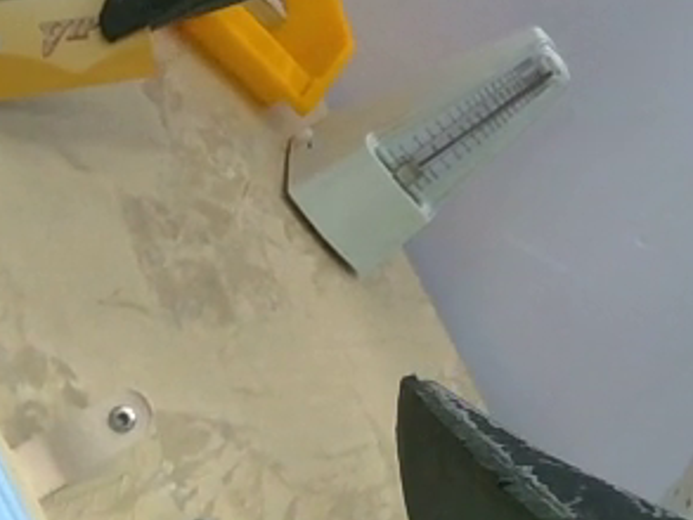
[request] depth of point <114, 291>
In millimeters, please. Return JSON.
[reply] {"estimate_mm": 437}
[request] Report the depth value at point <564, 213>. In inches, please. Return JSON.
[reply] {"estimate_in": 31.2}
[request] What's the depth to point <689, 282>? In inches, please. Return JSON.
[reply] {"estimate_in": 30.0}
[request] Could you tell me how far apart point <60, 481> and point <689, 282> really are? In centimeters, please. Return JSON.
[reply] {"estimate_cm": 56.6}
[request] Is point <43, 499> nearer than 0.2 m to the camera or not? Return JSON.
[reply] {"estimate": false}
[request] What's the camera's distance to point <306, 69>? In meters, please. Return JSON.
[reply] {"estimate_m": 0.719}
